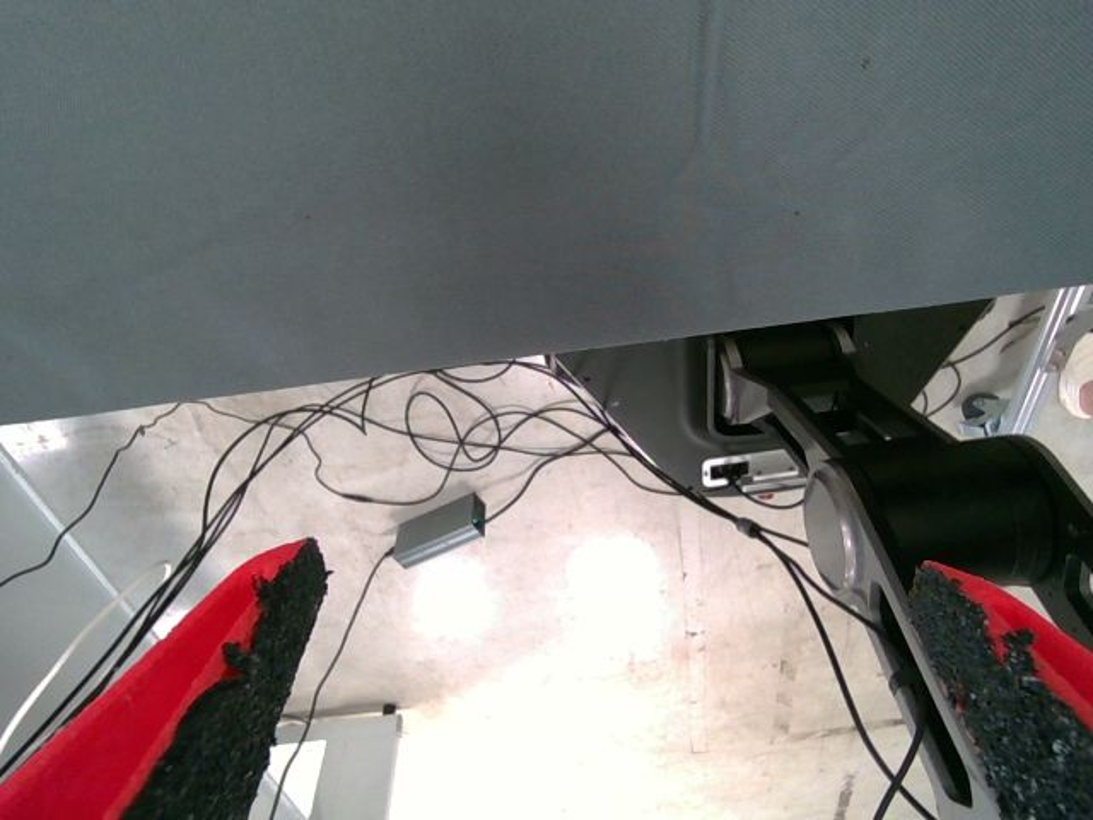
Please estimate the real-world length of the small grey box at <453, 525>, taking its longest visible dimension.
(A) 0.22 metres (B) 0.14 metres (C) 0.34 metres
(A) 0.22 metres
